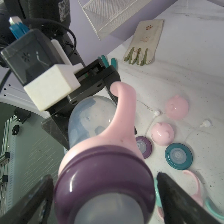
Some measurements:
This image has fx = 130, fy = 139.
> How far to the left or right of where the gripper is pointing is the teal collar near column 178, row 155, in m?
0.204 metres right.
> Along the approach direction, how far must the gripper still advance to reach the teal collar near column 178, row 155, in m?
Approx. 0.195 metres.
